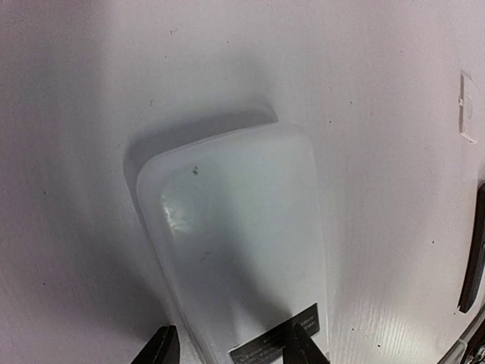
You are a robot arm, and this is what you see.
the black label distance from fingertips: 0.4 inches
